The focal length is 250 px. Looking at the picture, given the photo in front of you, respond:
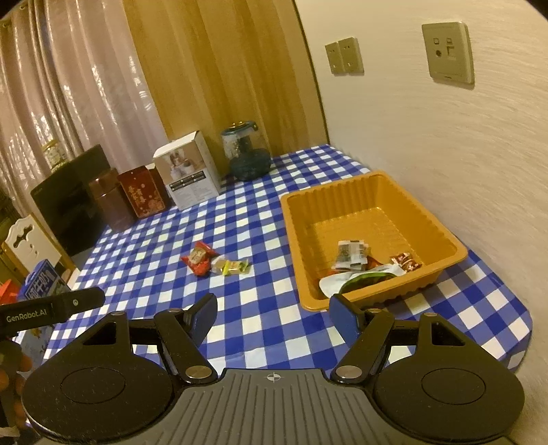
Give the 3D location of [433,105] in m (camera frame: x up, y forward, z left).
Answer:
(0.200, 0.296, -0.246)

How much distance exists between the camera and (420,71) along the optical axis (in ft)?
0.928

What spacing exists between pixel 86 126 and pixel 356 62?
1.688 m

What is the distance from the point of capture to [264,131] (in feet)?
2.536

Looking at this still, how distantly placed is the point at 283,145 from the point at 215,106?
25.5 centimetres

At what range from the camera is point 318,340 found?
0.293 meters

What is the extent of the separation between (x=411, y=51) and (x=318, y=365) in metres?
0.466

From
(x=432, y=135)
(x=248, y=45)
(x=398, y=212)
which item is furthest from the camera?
(x=248, y=45)

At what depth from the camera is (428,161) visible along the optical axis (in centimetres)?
36.8

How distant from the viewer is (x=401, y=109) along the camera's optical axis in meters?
0.382

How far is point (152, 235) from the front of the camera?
0.647 metres

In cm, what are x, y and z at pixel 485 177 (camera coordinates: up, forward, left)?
(8.0, 24.8, -28.5)

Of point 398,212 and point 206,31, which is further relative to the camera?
point 206,31

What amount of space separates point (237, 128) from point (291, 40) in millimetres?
346

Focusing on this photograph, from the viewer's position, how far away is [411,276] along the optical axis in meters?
0.250

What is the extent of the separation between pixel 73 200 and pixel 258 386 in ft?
3.736

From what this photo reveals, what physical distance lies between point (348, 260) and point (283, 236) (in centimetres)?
17.8

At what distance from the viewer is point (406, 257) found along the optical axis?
0.332m

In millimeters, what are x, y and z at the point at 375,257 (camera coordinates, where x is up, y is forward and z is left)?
(-32, 374, -159)

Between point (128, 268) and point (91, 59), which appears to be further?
point (91, 59)

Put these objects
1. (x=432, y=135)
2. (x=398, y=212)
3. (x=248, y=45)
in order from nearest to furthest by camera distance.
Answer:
(x=432, y=135)
(x=398, y=212)
(x=248, y=45)

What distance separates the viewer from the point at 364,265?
327 millimetres

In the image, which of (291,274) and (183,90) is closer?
(291,274)
